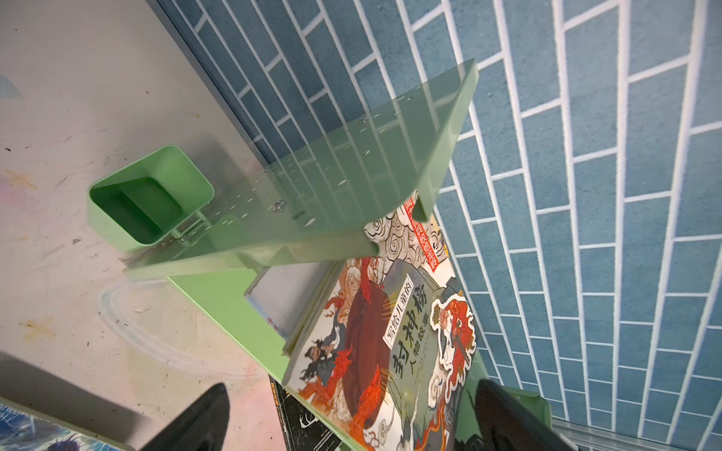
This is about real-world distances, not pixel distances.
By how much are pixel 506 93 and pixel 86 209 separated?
47.3 centimetres

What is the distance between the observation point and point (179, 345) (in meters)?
0.33

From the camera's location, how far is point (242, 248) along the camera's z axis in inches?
4.91

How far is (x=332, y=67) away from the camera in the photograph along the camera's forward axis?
334 mm

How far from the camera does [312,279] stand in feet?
0.47

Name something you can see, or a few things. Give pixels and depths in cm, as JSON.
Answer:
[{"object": "small green cup", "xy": [149, 199], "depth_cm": 30.6}]

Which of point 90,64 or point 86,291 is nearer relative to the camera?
point 86,291

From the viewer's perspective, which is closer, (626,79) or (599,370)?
(626,79)

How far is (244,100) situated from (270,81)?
7.2 centimetres

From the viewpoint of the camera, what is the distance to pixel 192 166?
27.1 cm

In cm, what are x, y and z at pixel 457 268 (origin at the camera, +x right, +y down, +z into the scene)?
(19.7, 4.0, 46.7)

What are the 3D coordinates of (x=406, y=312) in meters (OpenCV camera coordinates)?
(0.044, 0.049, 0.200)

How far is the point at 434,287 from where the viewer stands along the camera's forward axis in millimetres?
241

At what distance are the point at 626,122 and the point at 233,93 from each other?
1.704 feet

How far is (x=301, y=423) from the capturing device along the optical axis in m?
0.45

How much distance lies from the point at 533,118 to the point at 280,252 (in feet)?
1.04

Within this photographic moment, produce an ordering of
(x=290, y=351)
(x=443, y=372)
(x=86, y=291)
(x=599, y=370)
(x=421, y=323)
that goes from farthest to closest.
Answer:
1. (x=599, y=370)
2. (x=86, y=291)
3. (x=443, y=372)
4. (x=421, y=323)
5. (x=290, y=351)

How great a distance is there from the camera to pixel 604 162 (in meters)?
0.28
